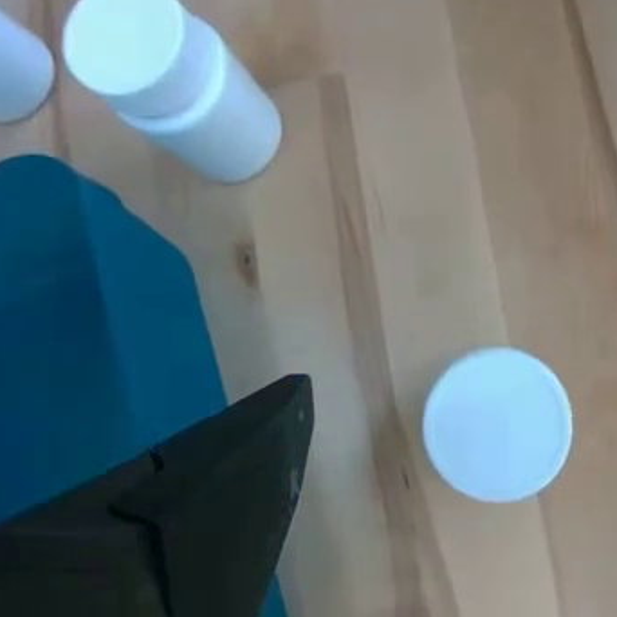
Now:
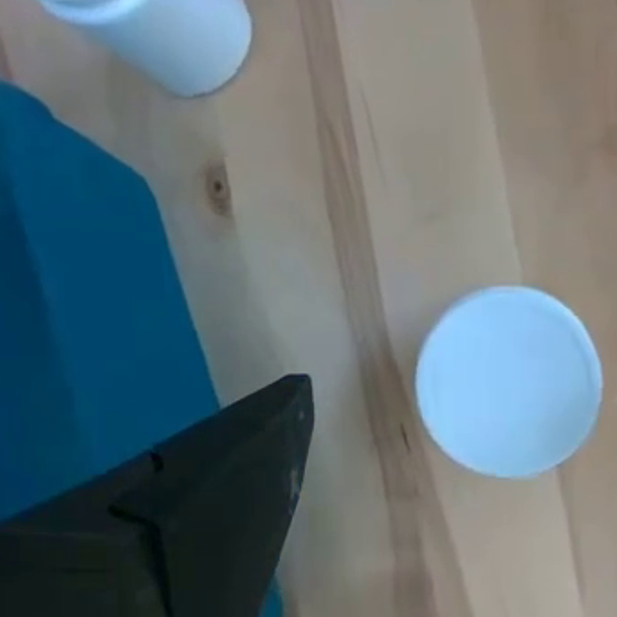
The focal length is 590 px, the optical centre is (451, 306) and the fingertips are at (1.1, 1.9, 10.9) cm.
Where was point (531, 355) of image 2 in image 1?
[517, 403]
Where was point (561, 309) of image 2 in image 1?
[542, 368]
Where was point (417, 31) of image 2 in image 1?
[421, 131]
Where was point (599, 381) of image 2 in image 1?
[571, 430]
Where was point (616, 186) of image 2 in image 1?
[587, 264]
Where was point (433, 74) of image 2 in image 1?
[434, 167]
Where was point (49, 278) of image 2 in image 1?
[122, 339]
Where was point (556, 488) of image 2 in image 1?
[539, 523]
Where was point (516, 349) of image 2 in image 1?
[505, 398]
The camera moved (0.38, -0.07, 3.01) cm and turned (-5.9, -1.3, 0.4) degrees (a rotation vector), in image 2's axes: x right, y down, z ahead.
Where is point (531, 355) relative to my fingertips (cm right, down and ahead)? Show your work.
In image 1: (517, 403)
Lens distortion: small
Without the rotation = (517, 403) rotated by (5.9, 1.3, -0.4) degrees = (530, 341)
Parallax in y = 341 − 355 = -14 px
Pixels from centre = 341 − 306 = 35 px
Depth = (focal length × move down − pixels from centre × move ahead) / parallax = (590 × (-0.07) − 35 × 3.01) / (-14) = (-41.3 − 105.35) / (-14) = -146.65 / (-14) = 10.5 cm
Right of the camera = (x − centre x) × depth / focal length = (531 − 451) × 10.5 / 590 = 1.4 cm
Down from the camera = (y − centre y) × depth / focal length = (355 − 306) × 10.5 / 590 = 0.9 cm
From the fingertips = (right, down, depth) − fingertips = (1.4, 0.9, 10.5) − (1.1, 1.9, 10.9) = (0.3, -1.0, -0.4) cm
Would the fingertips close on that exact spot? maybe
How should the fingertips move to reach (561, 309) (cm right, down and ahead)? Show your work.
In image 1: (542, 368)
Lens distortion: small
Without the rotation = (542, 368) rotated by (5.9, 1.3, -0.4) degrees = (555, 306)
Parallax in x = 555 − 561 = -6 px, too small to triangulate
Estimated depth ≈ 11.1 cm
Right of the camera = (x − centre x) × depth / focal length = (561 − 451) × 11.1 / 590 = 2.1 cm
Down from the camera = (y − centre y) × depth / focal length = (309 − 306) × 11.1 / 590 = 0.1 cm
From the fingertips = (right, down, depth) − fingertips = (2.1, 0.1, 11.1) − (1.1, 1.9, 10.9) = (1.0, -1.8, 0.2) cm
Would the fingertips close on that exact spot? maybe
